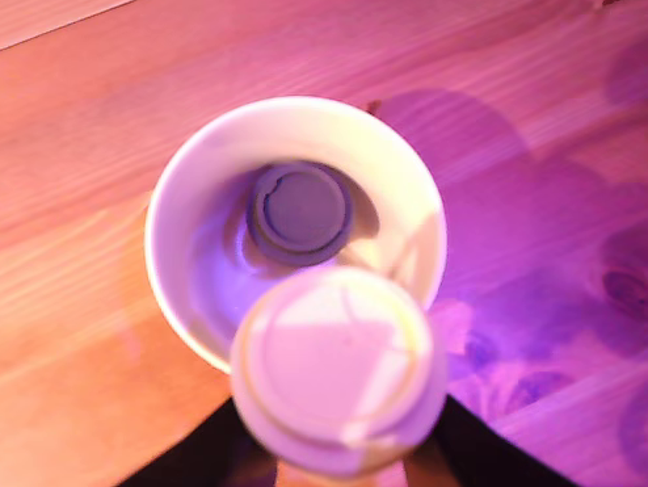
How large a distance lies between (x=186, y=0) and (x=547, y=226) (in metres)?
0.182

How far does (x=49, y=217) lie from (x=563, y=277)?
210mm

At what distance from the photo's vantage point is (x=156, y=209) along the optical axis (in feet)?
0.517

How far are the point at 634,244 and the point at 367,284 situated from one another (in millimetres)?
198

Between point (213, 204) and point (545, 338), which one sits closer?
point (213, 204)

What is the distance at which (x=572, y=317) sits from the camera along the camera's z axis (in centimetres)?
24.1

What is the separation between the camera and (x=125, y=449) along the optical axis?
221mm

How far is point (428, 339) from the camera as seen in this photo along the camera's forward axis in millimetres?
90

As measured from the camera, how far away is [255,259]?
9.24 inches

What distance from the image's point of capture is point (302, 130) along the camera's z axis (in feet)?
0.590

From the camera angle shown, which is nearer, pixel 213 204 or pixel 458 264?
pixel 213 204

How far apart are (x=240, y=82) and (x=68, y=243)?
0.098m

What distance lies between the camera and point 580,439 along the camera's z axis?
0.232 m

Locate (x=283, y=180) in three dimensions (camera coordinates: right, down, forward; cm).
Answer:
(-1.3, -2.1, 19.9)

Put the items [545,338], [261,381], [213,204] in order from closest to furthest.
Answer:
[261,381]
[213,204]
[545,338]

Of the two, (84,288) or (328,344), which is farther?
(84,288)

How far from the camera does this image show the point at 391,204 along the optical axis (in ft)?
0.629

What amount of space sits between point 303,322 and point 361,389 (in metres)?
0.013

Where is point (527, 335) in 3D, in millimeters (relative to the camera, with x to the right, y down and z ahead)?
(82, 37, 239)

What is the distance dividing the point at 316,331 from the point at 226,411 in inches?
1.07

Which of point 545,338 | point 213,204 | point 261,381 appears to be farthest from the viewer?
point 545,338

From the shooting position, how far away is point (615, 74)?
0.264 m

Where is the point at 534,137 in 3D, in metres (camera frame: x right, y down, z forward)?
(0.090, -0.045, 0.256)
